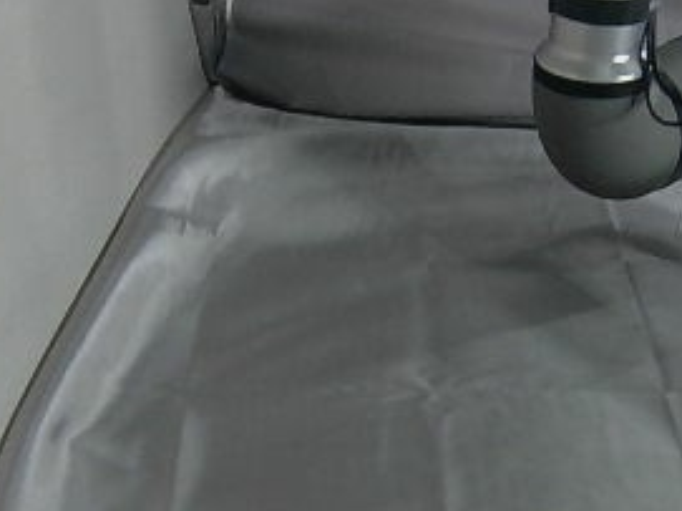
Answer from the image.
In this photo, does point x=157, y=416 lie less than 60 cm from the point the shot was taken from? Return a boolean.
false

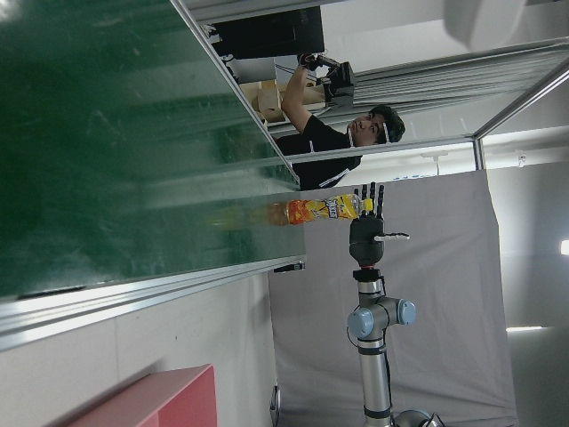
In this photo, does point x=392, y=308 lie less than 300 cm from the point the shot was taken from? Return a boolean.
true

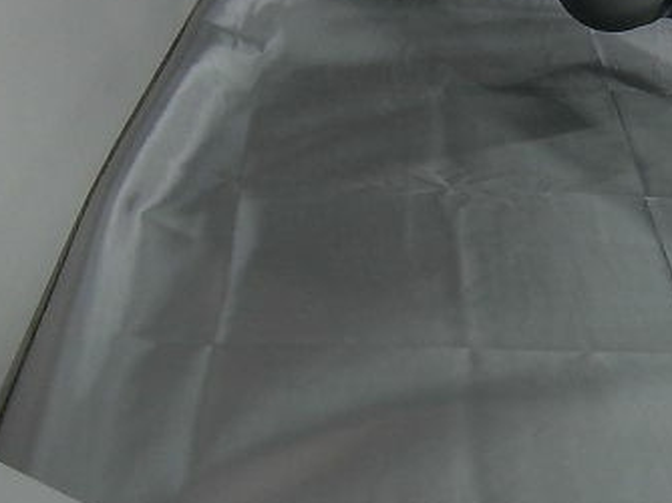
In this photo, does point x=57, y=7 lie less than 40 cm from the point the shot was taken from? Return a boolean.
false

